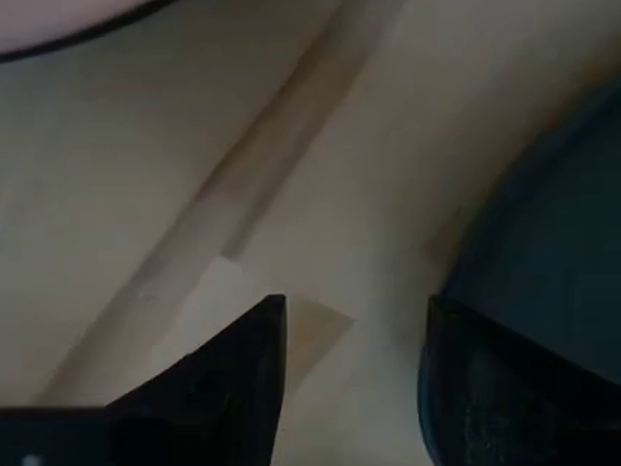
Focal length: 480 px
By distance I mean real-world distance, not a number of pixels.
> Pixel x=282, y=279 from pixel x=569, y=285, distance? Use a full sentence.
Going straight from pixel x=282, y=279 to pixel x=569, y=285 covers 8.8 cm.
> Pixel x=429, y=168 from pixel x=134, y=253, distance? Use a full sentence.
Going straight from pixel x=429, y=168 to pixel x=134, y=253 covers 7.8 cm.
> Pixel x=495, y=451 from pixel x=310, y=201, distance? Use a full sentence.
Going straight from pixel x=495, y=451 to pixel x=310, y=201 covers 7.0 cm.
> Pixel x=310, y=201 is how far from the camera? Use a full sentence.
In camera coordinates, pixel x=310, y=201 has a depth of 12.2 cm.
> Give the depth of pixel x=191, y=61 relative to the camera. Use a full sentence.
In camera coordinates, pixel x=191, y=61 has a depth of 10.3 cm.
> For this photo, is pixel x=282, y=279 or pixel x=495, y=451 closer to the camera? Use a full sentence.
Pixel x=282, y=279 and pixel x=495, y=451 differ in depth, and the closer of them is pixel x=495, y=451.
